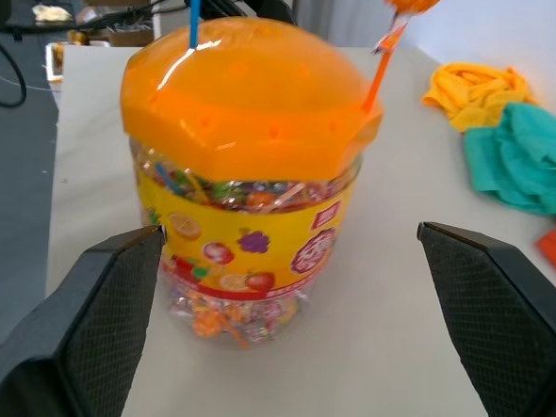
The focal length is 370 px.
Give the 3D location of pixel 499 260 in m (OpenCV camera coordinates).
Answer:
(0.043, 0.010, 0.071)

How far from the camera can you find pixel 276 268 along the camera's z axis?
212 mm

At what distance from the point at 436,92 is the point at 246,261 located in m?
0.571

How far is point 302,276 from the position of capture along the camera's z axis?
0.231 meters

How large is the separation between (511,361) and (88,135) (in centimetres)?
46.6

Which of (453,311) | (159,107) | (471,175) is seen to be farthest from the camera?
(471,175)

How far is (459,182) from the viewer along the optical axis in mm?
475

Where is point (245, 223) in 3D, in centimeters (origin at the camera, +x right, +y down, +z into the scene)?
(-1.6, 0.7, 18.4)

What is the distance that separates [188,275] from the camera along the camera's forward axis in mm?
221

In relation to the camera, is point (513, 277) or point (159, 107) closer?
point (513, 277)

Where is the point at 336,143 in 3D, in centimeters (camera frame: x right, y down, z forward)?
(2.7, -3.0, 16.9)

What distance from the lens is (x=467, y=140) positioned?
530mm

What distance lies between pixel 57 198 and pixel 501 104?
25.69 inches

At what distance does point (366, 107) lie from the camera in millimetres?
185

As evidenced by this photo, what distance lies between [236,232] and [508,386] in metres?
0.139

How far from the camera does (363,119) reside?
183 mm

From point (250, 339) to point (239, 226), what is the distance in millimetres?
122

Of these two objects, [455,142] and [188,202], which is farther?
[455,142]

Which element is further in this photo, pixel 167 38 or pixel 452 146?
pixel 452 146

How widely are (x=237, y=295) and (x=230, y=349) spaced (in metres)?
0.077

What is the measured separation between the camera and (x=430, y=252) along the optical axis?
98 mm

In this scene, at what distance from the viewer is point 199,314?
10.11 inches

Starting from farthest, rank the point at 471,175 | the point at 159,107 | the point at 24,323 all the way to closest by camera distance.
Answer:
the point at 471,175
the point at 159,107
the point at 24,323
